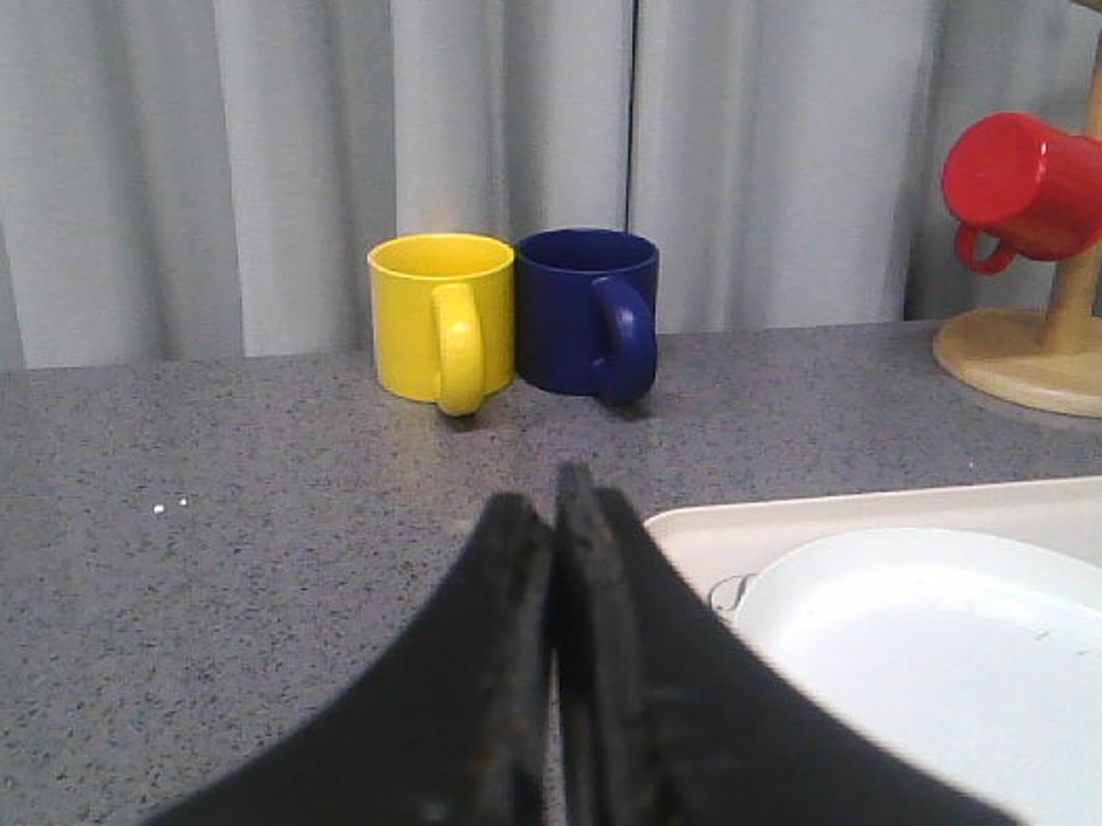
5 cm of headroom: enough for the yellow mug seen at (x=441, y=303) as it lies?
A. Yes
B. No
B

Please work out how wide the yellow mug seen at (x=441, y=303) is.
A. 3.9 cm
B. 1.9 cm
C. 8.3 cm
C

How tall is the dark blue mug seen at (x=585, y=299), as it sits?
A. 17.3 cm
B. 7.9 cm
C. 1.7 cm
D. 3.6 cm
B

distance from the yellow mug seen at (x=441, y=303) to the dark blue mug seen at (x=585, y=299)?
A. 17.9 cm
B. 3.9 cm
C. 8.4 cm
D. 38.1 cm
C

